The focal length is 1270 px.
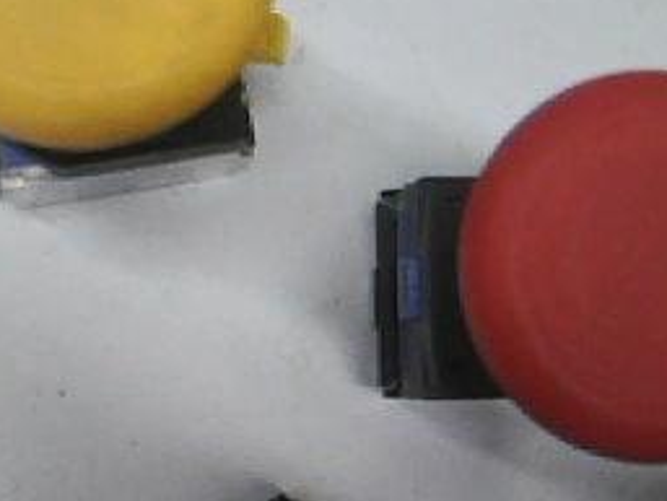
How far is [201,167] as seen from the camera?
180 millimetres

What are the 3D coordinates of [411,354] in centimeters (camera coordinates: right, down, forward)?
(1.0, 1.4, 16.9)

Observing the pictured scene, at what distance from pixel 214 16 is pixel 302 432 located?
88 mm

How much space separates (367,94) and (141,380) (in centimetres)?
5.6

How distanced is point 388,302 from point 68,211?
0.164 ft

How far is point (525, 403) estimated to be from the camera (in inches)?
4.93

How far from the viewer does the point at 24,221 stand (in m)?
0.19

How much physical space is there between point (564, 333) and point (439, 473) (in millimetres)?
76

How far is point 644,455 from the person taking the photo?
0.12 m

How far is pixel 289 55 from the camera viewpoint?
0.20 meters

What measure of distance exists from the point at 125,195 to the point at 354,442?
2.02 inches

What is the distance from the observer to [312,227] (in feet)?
0.65

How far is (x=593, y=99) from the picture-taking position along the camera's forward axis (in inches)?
5.03

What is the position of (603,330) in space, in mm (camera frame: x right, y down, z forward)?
(27, 8, 125)

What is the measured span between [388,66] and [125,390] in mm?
64

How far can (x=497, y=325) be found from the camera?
0.407 ft

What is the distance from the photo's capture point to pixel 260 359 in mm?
194

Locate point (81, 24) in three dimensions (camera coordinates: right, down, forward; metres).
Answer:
(-0.023, -0.021, 0.120)
